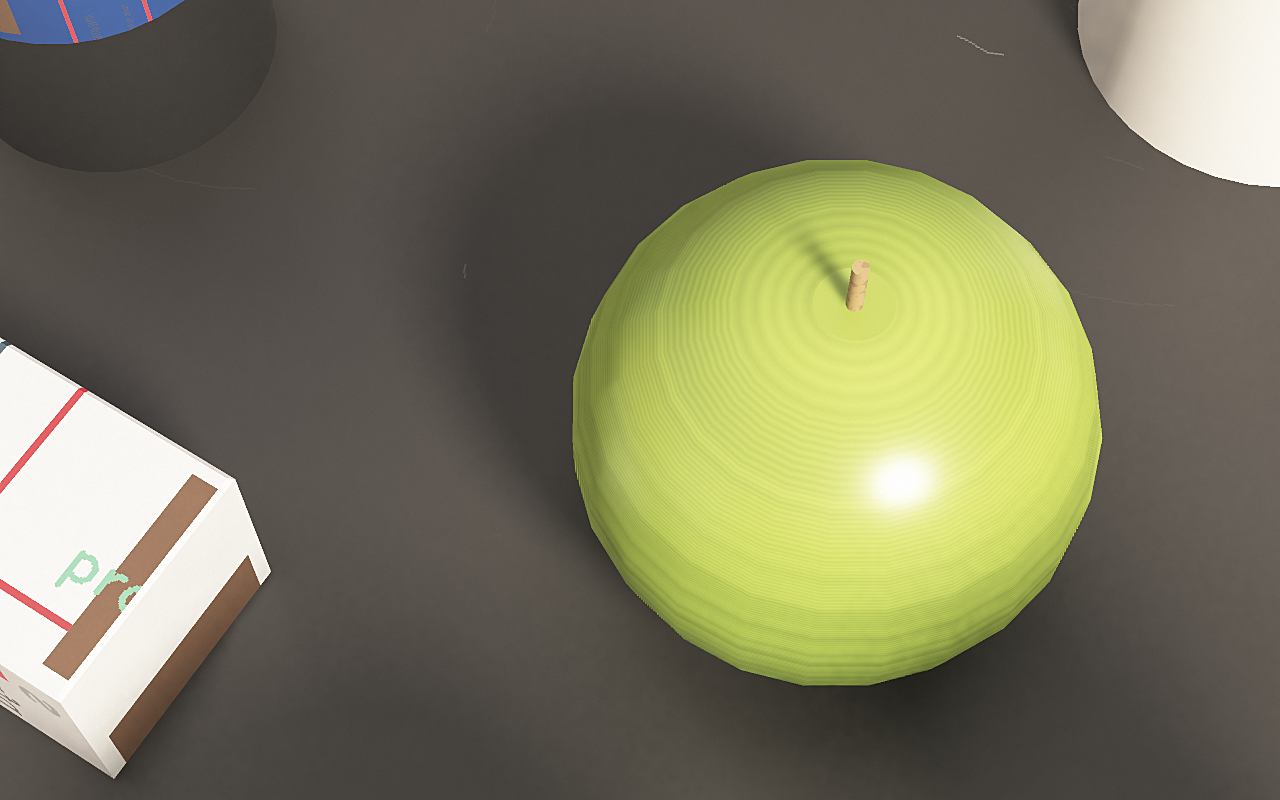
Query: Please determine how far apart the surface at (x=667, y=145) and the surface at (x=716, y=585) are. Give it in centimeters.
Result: Estimated: 12.0 centimeters.
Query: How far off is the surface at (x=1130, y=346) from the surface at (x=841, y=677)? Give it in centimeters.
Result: Roughly 9.9 centimeters in a straight line.
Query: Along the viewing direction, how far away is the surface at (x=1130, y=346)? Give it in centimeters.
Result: Its depth is about 39.3 centimeters.
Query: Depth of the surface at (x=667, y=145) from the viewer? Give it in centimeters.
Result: It's about 41.2 centimeters away.
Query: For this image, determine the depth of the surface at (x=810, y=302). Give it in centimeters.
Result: Maybe 31.1 centimeters.
